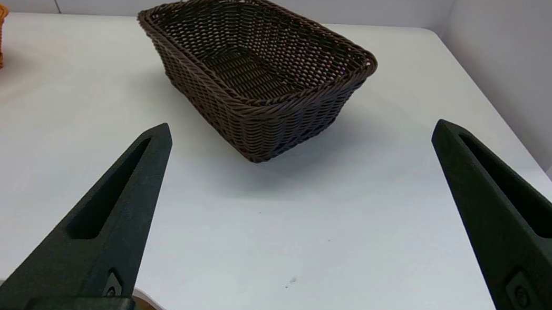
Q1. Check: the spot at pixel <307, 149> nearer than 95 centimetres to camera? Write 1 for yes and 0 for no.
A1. 1

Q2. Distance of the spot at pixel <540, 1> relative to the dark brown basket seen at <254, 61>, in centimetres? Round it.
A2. Around 41 centimetres.

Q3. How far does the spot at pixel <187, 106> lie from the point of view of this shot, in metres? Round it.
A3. Around 0.48 metres.

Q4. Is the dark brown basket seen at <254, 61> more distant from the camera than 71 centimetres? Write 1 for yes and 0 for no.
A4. 0

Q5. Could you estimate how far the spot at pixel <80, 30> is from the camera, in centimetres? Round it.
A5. Around 66 centimetres.

